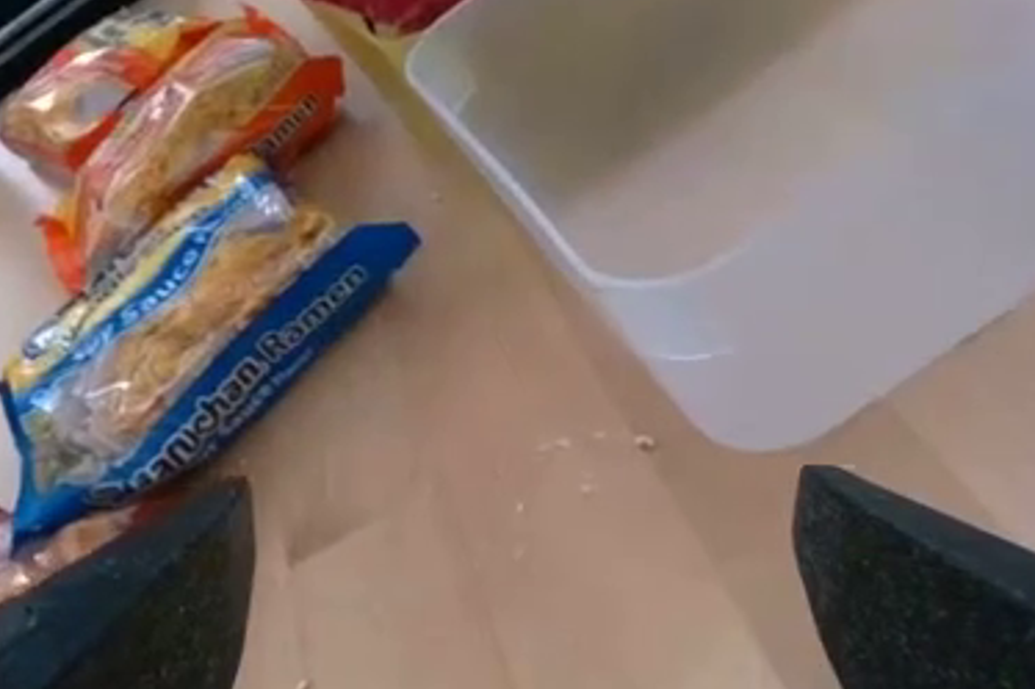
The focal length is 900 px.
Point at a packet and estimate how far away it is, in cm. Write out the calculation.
Position in the image: (172, 352)
Edge pixels: (23, 486), (323, 215)
Size in the image = sqrt((323 - 23)^2 + (486 - 215)^2) = 404 px
True size: about 12.0 cm
Distance = focal length * true size / size in the image = 900 * 12.0 / 404 = 26.7 cm
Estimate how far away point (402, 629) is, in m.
0.205
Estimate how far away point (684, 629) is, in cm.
17.3
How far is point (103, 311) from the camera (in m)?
0.298
